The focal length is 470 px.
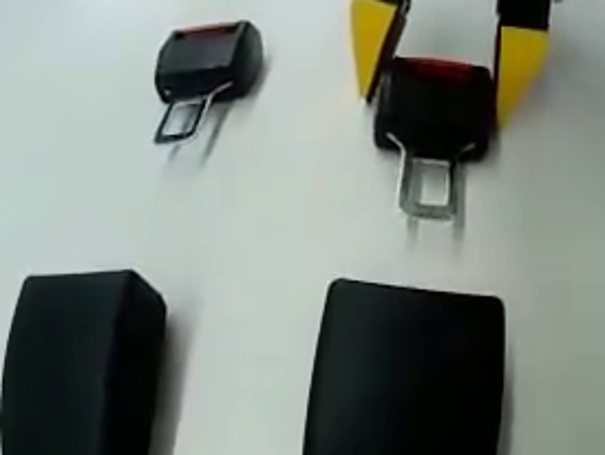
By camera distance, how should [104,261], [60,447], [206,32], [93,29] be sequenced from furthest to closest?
[93,29], [206,32], [104,261], [60,447]

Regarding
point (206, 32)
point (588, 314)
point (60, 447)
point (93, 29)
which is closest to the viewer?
point (60, 447)

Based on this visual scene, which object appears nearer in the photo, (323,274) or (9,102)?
(323,274)

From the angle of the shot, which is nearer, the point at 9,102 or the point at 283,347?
the point at 283,347

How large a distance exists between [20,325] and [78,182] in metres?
0.099

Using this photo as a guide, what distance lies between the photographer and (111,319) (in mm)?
131

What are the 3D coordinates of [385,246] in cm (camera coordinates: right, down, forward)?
(3.0, 0.7, 17.0)

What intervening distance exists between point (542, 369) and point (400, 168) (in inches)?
3.86

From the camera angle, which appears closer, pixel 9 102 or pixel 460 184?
pixel 460 184

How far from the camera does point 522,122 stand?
203 mm

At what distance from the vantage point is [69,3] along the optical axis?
0.374 meters

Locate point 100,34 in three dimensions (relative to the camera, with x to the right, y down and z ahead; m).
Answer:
(-0.157, -0.147, 0.311)

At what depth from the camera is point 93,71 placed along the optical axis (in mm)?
276

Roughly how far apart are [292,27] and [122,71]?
0.356 feet

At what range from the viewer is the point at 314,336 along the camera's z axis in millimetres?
153

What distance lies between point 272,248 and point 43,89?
22.4 cm

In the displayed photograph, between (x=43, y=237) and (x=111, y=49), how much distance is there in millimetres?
158

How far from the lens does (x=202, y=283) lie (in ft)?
0.559

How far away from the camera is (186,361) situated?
0.153 m

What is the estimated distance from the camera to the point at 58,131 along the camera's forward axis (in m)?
0.243

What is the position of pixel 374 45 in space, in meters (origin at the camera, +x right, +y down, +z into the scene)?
(0.030, -0.084, 0.202)

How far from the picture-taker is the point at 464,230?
0.170 meters

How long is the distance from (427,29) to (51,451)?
0.906 feet
